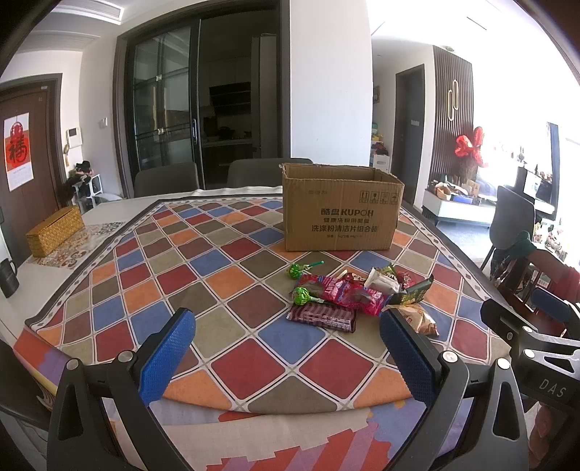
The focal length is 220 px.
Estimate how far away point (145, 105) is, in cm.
135.6
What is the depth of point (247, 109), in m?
3.057
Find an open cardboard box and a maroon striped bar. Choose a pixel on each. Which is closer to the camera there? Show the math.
Open cardboard box: pixel (340, 214), depth ≈ 40.4 cm
Maroon striped bar: pixel (321, 316), depth ≈ 29.2 cm
Depths: 29.2 < 40.4
Answer: maroon striped bar
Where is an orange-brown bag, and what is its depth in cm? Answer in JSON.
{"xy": [420, 319], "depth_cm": 23.8}
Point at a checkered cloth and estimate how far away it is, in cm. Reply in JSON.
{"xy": [232, 283], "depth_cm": 36.8}
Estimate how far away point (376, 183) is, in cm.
37.0
